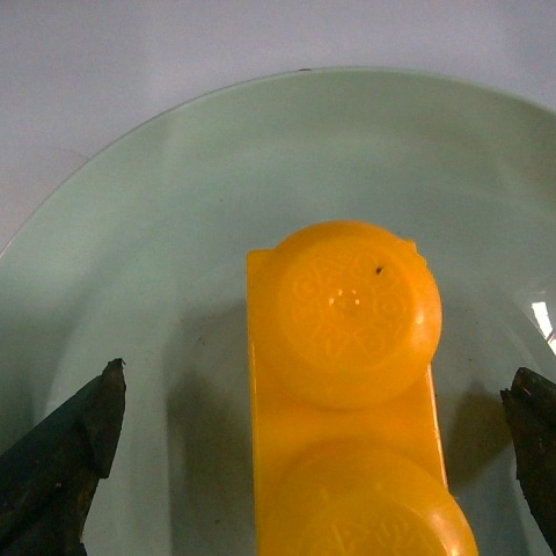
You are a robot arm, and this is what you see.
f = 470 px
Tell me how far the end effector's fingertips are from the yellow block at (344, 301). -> 3.6 cm.
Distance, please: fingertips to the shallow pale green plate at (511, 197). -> 7.1 cm.
